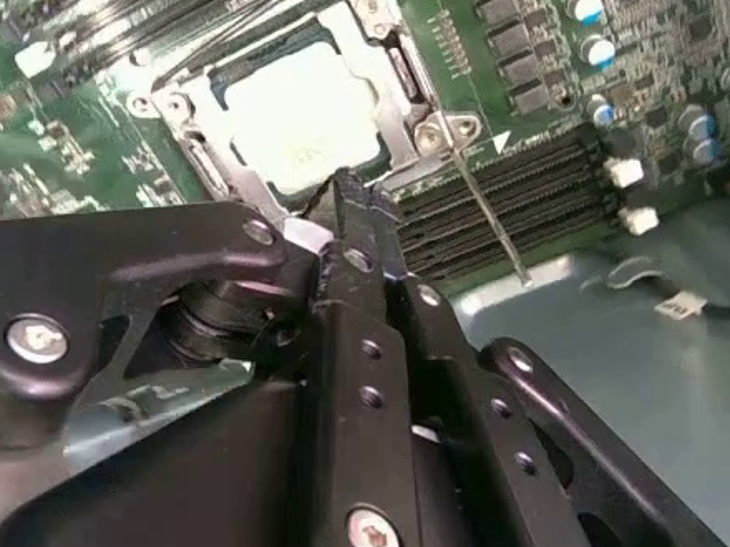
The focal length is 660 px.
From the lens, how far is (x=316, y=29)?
198 mm

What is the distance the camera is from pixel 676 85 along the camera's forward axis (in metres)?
0.217

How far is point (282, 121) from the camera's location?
0.211 metres

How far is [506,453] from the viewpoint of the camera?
0.085 metres

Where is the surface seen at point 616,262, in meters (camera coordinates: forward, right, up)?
(0.234, 0.086, 0.004)

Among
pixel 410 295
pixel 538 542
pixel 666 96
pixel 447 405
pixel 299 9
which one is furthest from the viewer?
pixel 666 96

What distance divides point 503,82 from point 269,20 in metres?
0.077

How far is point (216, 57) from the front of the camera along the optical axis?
0.666 feet

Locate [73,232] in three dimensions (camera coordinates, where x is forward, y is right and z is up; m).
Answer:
(0.084, -0.039, 0.005)

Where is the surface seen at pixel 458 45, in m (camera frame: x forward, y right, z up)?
(0.207, 0.029, 0.071)

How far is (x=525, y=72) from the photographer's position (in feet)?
0.694

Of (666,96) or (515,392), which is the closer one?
(515,392)

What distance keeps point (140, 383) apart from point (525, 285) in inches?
6.96

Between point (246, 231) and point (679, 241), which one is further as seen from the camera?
point (679, 241)

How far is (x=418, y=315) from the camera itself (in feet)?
0.383

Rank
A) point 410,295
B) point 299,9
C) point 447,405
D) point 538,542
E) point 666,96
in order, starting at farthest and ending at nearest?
1. point 666,96
2. point 299,9
3. point 410,295
4. point 447,405
5. point 538,542

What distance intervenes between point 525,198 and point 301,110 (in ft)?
0.280

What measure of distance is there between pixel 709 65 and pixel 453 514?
19.0 centimetres

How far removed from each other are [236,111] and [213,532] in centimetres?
16.9

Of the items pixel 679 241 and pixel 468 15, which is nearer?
pixel 468 15

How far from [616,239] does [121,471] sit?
213 mm

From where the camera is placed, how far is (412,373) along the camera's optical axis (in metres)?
0.108

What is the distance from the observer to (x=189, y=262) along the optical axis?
95mm
